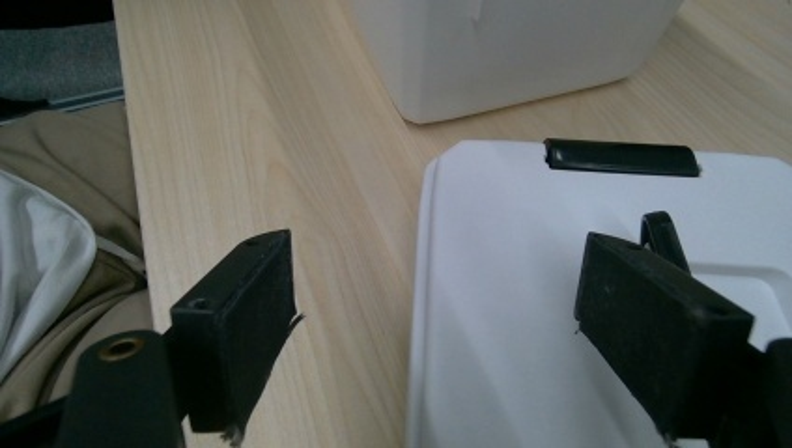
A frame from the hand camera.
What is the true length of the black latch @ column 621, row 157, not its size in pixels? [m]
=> 0.068
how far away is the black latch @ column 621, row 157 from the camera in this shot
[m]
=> 0.184
